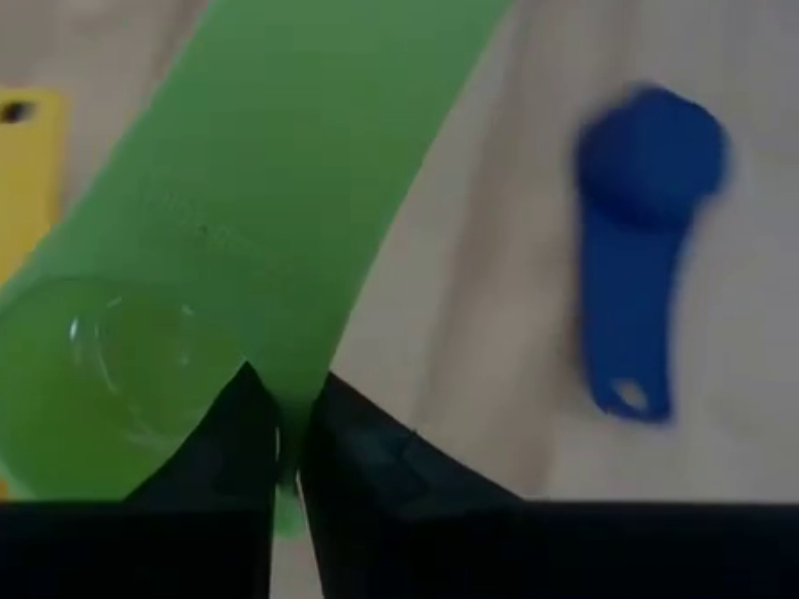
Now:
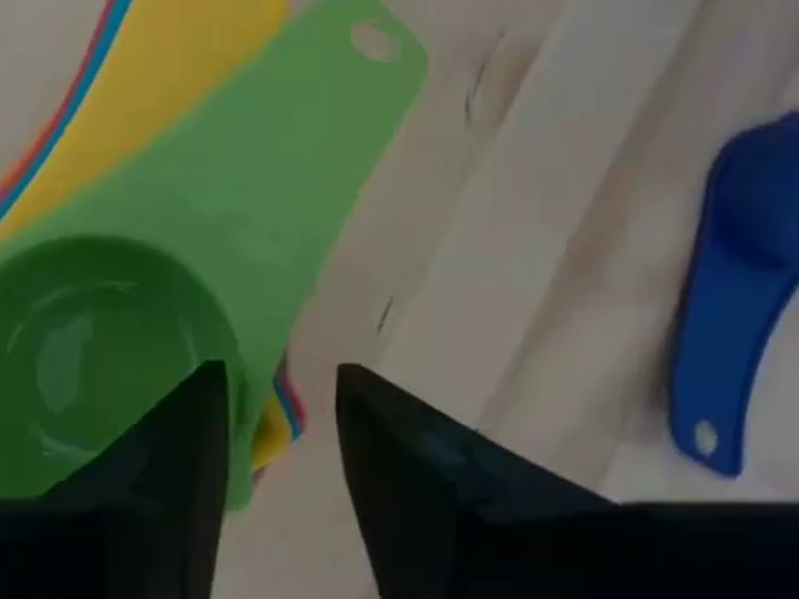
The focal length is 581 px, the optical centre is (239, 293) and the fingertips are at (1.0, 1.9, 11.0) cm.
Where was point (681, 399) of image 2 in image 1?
[599, 364]
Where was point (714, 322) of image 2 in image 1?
[614, 287]
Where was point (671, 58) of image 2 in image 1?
[509, 71]
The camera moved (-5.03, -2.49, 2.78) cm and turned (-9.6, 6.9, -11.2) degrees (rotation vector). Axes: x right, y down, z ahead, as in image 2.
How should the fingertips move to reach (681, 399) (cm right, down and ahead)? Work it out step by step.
In image 1: (599, 364)
Lens distortion: small
Without the rotation = (599, 364) rotated by (9.6, -6.9, 11.2) degrees = (495, 322)
Shift in x = 495 − 681 = -186 px
Pixels from centre = 495 − 239 = 256 px
Depth = (focal length × move right − pixels from centre × move ahead) / shift = (581 × (-5.03) − 256 × 2.78) / (-186) = (-2922.43 − 711.68) / (-186) = -3634.11 / (-186) = 19.5 cm
Right of the camera ≈ 15.0 cm
Down from the camera ≈ 3.6 cm
From the fingertips = (right, down, depth) − fingertips = (15.0, 3.6, 19.5) − (1.0, 1.9, 11.0) = (14.0, 1.7, 8.5) cm
If I closed now, would that point be between the fingertips? no
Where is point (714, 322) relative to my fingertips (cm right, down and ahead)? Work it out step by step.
In image 1: (614, 287)
Lens distortion: small
Without the rotation = (614, 287) rotated by (9.6, -6.9, 11.2) degrees = (527, 255)
Shift in x = 527 − 714 = -187 px
Pixels from centre = 527 − 239 = 288 px
Depth = (focal length × move right − pixels from centre × move ahead) / shift = (581 × (-5.03) − 288 × 2.78) / (-187) = (-2922.43 − 800.64) / (-187) = -3723.07 / (-187) = 19.9 cm
Right of the camera ≈ 16.5 cm
Down from the camera ≈ 1.0 cm
From the fingertips = (right, down, depth) − fingertips = (16.5, 1.0, 19.9) − (1.0, 1.9, 11.0) = (15.5, -0.9, 8.9) cm
If I closed now, would that point be between the fingertips? no
